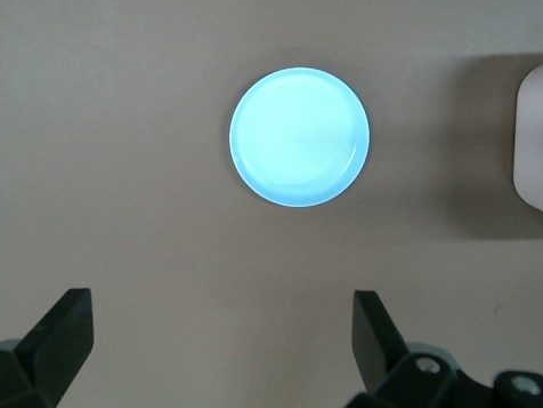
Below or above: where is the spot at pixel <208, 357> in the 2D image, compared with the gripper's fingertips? Below.
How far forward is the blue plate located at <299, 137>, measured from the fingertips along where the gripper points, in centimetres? 44 centimetres.
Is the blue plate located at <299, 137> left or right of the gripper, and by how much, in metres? Right: 0.08 metres.
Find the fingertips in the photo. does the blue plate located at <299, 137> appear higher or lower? Higher.
